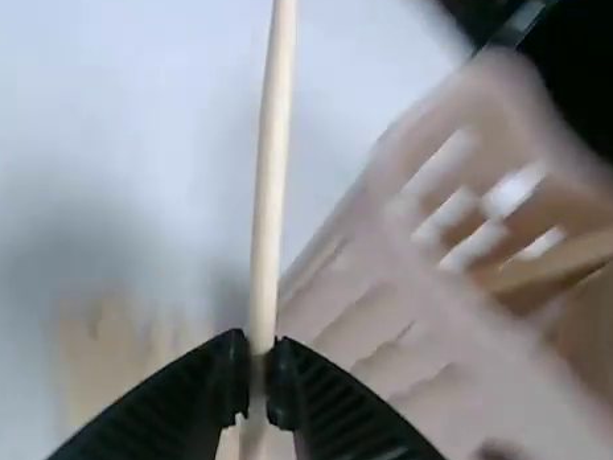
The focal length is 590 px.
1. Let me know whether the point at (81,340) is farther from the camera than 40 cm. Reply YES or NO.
NO
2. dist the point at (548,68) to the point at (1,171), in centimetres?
53.7 cm
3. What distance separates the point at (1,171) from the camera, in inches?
11.6 in
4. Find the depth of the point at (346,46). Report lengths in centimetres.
41.9 cm
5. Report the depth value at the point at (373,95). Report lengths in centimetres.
40.8 cm
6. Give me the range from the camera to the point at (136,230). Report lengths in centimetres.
30.4 cm
